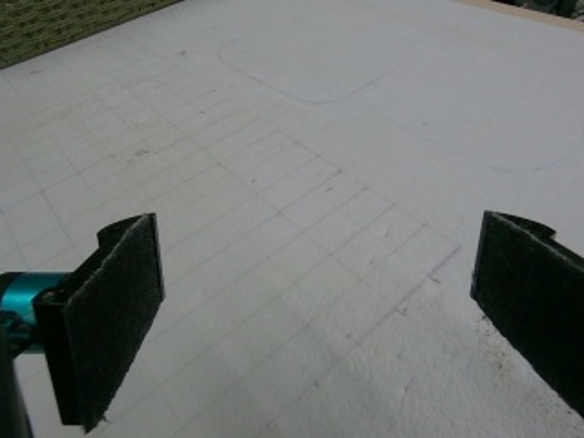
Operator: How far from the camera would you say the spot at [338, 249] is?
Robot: The spot at [338, 249] sits about 194 millimetres away.
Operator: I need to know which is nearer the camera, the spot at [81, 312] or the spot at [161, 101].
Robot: The spot at [81, 312], by the look of it.
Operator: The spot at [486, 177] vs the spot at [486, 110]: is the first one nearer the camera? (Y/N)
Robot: Y
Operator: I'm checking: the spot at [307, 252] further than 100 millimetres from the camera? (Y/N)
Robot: Y
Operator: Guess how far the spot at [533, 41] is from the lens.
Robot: The spot at [533, 41] sits about 325 millimetres away.
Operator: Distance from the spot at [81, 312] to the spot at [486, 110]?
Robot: ~273 millimetres
